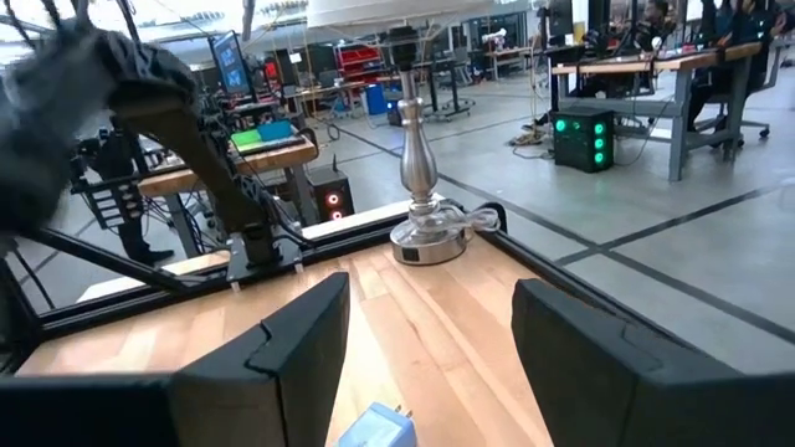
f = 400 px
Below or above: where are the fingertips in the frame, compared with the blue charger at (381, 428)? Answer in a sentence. The fingertips appear above the blue charger at (381, 428) in the frame.
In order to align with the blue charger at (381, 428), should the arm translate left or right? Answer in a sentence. I'd say left.
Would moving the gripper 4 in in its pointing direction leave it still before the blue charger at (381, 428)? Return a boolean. True
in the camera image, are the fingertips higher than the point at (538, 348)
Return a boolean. True.
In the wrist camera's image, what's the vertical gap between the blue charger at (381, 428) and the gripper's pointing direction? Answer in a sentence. Move 8.8 in down.
